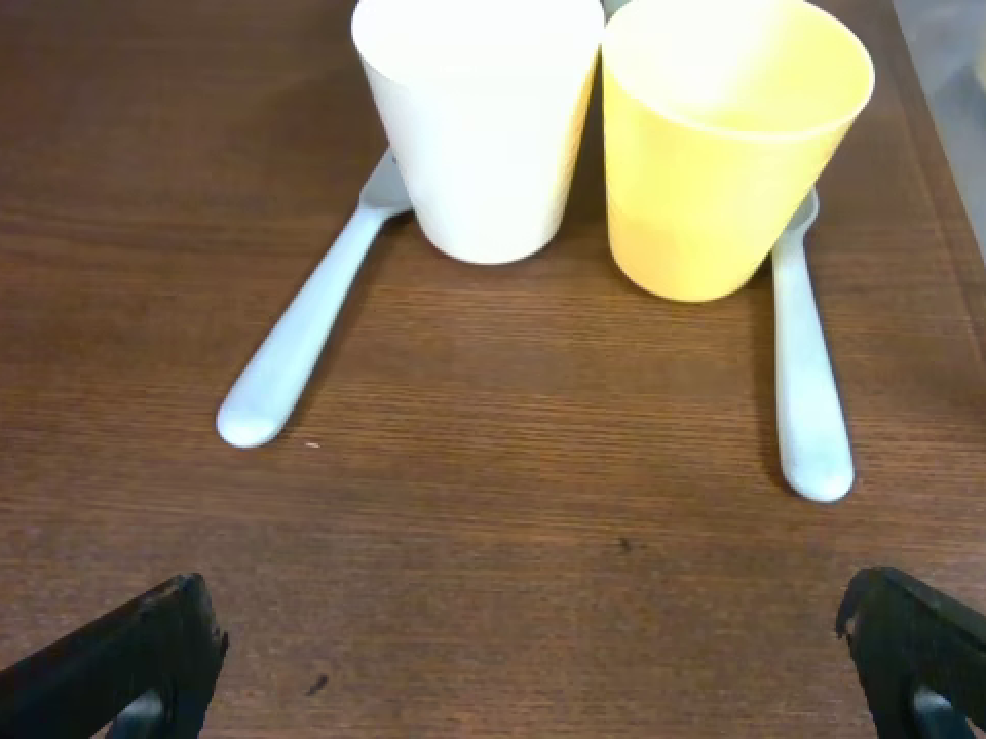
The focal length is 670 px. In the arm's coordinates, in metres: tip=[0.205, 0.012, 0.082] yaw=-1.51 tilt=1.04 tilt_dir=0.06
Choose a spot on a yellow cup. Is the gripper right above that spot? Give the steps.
Yellow cup: at (738, 74)
Going straight down, the gripper lands at: (535, 701)
Error right in the picture ≈ 0.064 m
Error up in the picture ≈ 0.183 m
Picture right, in the arm's axes = (cos(yaw), sin(yaw)) = (cos(-1.51), sin(-1.51)) = (0.061, -0.998)
Picture up, in the arm's axes = (-sin(yaw), cos(yaw)) = (0.998, 0.061)
Move = error right · picture right + error up · picture up = 0.064 · (0.061, -0.998) + 0.183 · (0.998, 0.061) = (0.187, -0.053) m
Goal = tip + move = (0.205, 0.012) + (0.187, -0.053) = (0.392, -0.041) m
Length of the move = √(0.187² + (-0.053)²) = 0.194 m
Lined up (within 0.02 m)? 0.194 ≥ 0.02, so no
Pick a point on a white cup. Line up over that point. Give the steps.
White cup: at (496, 142)
Going straight down, the gripper lands at: (535, 701)
Error right in the picture ≈ -0.014 m
Error up in the picture ≈ 0.142 m
Picture right, in the arm's axes = (cos(yaw), sin(yaw)) = (cos(-1.51), sin(-1.51)) = (0.061, -0.998)
Picture up, in the arm's axes = (-sin(yaw), cos(yaw)) = (0.998, 0.061)
Move = error right · picture right + error up · picture up = -0.014 · (0.061, -0.998) + 0.142 · (0.998, 0.061) = (0.141, 0.023) m
Goal = tip + move = (0.205, 0.012) + (0.141, 0.023) = (0.346, 0.035) m
Length of the move = √(0.141² + 0.023²) = 0.143 m
Lined up before the move (within 0.02 m)? 0.143 ≥ 0.02, so no
